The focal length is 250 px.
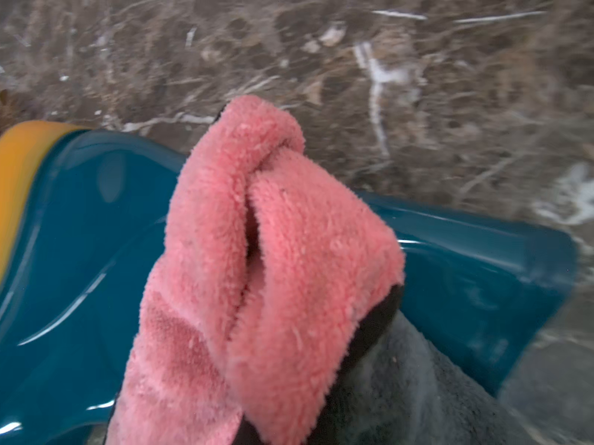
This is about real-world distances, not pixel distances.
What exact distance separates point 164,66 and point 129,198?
124mm

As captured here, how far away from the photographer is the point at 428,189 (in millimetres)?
146

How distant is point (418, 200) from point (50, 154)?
202mm

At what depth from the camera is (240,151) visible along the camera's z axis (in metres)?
0.072

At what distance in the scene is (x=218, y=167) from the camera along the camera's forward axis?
2.74 inches

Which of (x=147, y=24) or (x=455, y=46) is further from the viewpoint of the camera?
(x=147, y=24)

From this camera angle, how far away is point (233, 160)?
2.79 inches

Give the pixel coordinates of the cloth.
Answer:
(256,270)

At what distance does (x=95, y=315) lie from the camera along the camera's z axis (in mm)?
128

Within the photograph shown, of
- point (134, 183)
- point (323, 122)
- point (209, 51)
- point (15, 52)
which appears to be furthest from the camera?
point (15, 52)

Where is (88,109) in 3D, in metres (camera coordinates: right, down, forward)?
(-0.184, -0.093, 0.209)

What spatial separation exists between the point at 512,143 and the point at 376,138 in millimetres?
68

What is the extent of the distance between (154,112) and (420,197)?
20.2 centimetres

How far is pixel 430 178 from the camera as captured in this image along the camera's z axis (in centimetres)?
14.6

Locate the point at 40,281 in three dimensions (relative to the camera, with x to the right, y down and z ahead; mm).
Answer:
(-135, 29, 124)

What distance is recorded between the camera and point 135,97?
0.648ft

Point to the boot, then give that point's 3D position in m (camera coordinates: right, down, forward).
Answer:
(84, 250), at (-0.113, 0.014, 0.127)

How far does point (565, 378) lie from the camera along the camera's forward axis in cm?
12.8

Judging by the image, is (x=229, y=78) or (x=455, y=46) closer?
(x=455, y=46)
